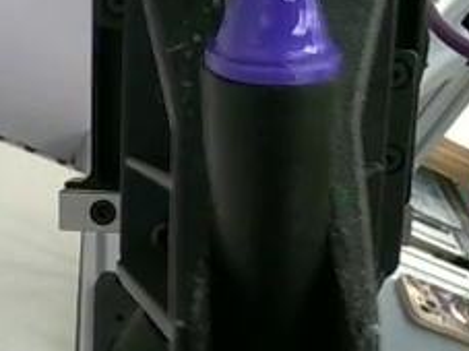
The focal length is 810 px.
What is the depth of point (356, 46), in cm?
13.4
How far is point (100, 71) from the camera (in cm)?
18.3
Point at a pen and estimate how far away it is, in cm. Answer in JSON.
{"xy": [267, 275], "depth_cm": 10.2}
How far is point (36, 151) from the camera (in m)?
0.76
